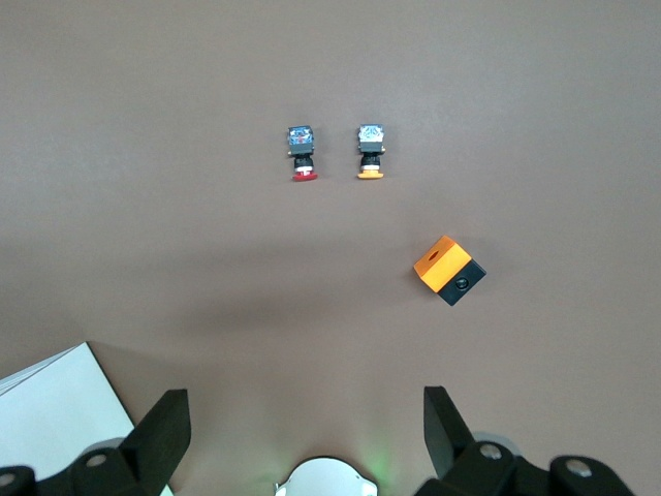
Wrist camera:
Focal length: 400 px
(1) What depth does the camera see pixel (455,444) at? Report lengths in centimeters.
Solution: 11.4 cm
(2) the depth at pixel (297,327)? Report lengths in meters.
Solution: 0.683 m
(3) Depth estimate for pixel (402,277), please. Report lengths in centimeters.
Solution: 65.7 cm
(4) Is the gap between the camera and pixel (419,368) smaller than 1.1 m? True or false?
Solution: true
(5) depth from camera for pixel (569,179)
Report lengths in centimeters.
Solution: 61.1 cm
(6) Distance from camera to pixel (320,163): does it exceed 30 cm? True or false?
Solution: true
